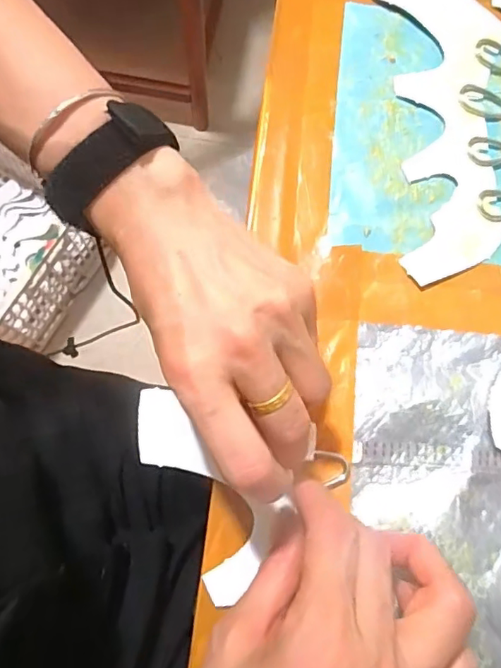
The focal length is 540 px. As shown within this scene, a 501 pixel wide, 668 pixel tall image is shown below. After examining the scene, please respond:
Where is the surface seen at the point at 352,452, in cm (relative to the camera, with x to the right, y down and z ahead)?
(5.2, 5.9, 27.7)

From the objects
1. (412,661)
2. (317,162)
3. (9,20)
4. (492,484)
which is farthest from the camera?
(317,162)

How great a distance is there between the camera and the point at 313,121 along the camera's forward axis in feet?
1.039

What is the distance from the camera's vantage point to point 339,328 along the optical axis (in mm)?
290

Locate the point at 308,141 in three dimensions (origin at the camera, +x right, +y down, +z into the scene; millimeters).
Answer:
(35, -117, 315)

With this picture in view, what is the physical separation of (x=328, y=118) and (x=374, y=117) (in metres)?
0.028

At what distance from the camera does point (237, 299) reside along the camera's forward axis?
21.0 cm

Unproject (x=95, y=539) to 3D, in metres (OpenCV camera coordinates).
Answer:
(-0.108, 0.142, 0.395)

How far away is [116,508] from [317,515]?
0.821 feet

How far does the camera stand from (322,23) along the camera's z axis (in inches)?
12.99

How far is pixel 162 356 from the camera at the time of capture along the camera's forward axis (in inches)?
8.25

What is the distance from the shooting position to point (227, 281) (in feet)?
0.708

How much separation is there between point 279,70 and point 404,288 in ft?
0.511

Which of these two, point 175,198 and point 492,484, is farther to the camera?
point 492,484

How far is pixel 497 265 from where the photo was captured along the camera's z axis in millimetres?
299

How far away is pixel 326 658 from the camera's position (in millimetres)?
184

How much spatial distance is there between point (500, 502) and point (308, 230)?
6.78 inches

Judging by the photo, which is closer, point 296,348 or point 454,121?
point 296,348

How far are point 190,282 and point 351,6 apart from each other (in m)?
0.244

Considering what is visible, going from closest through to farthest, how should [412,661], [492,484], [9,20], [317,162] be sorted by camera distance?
[412,661] → [9,20] → [492,484] → [317,162]

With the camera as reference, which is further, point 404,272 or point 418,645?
point 404,272

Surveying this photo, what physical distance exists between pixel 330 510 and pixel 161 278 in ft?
0.384

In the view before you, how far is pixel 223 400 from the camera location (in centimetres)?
20.4
